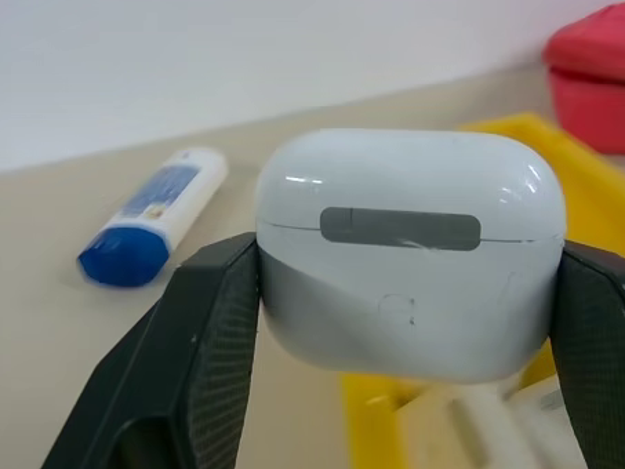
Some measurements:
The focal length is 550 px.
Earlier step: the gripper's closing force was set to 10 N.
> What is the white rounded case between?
The two black gripper fingers
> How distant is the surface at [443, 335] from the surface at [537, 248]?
2.1 centimetres
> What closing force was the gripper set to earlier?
10 N
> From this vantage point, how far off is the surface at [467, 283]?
8.6 centimetres
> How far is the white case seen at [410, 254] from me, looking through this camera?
8.6 centimetres
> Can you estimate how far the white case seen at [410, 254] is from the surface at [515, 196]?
1.9 centimetres
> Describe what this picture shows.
A gripper with black fingers holds a glossy white rounded case above a beige surface, with a white bottle with a blue cap, a yellow container and a red item in the background.
